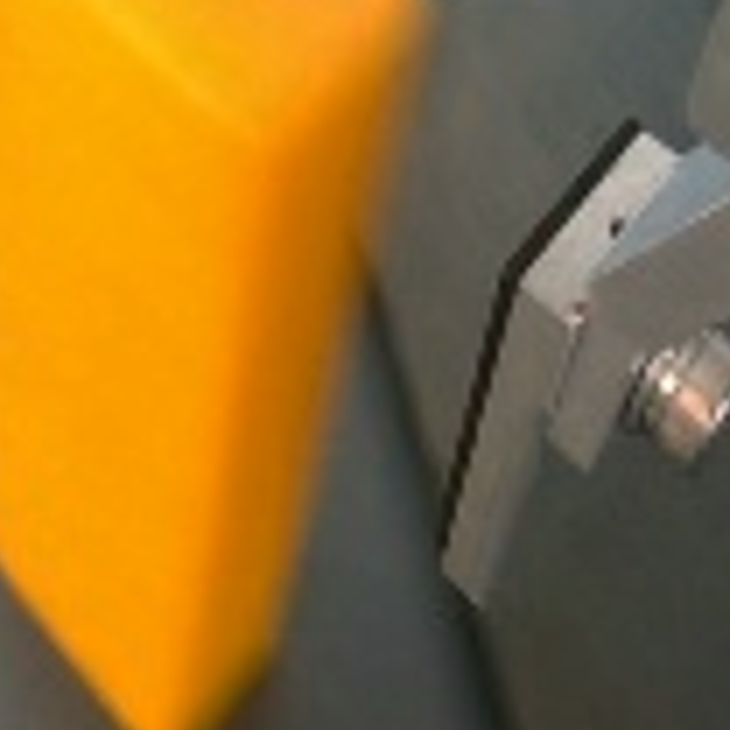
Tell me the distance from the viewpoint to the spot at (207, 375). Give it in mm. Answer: 122 mm
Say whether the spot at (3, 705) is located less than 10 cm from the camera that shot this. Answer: no
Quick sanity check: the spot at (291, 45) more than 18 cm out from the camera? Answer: no
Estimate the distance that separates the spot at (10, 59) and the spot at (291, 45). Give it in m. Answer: 0.034 m
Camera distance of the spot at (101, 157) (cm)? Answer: 11.6 cm
